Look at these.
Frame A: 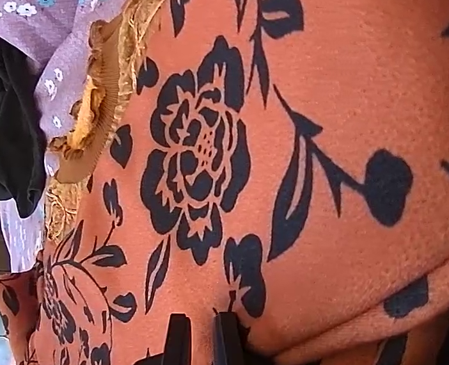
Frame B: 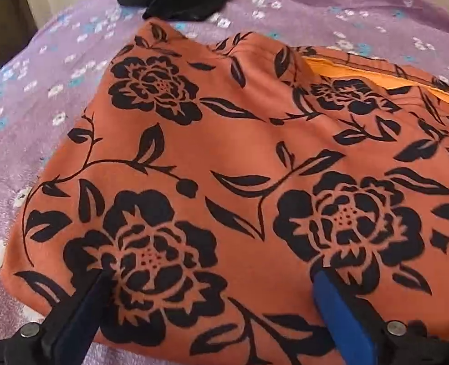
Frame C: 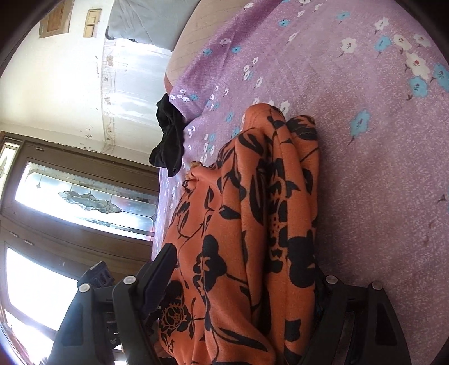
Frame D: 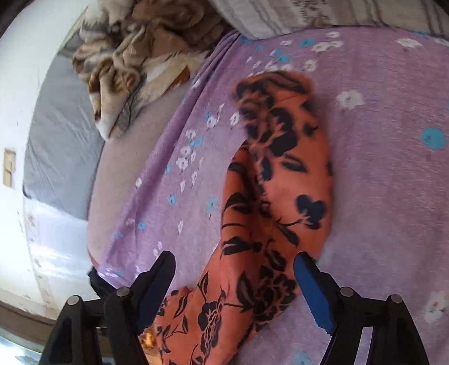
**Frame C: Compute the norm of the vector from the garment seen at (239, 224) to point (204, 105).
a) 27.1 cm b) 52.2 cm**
b

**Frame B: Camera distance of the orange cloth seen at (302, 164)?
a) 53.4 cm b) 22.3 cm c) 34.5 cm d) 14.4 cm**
d

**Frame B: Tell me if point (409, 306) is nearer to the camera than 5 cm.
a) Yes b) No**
b

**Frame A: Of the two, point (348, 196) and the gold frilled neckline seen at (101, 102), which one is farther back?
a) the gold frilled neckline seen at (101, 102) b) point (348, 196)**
a

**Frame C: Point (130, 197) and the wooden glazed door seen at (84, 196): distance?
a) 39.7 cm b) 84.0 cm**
a

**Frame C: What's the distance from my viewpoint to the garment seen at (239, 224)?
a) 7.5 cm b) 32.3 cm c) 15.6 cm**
a

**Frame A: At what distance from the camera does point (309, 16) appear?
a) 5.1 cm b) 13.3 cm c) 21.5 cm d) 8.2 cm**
d

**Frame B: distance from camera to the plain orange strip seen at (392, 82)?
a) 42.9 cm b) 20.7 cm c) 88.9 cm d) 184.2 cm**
b

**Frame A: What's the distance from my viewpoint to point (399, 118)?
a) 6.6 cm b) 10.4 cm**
a

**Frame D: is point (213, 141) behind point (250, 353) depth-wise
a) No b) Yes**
b

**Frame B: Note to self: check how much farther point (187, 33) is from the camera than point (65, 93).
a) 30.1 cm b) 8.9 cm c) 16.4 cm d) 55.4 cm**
b

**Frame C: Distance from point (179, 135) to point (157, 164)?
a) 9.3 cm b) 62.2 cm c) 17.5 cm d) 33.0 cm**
c

